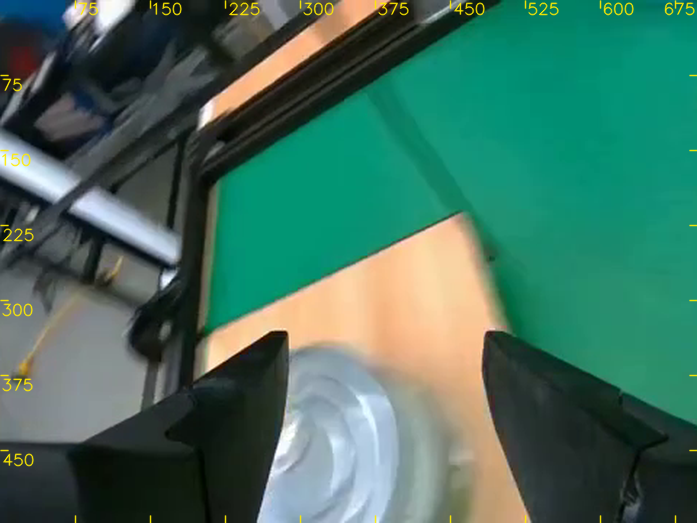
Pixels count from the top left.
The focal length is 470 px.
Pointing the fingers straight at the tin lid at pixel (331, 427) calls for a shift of 16 millimetres to the left and 57 millimetres down.
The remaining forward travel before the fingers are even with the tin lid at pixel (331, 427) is 42 millimetres.
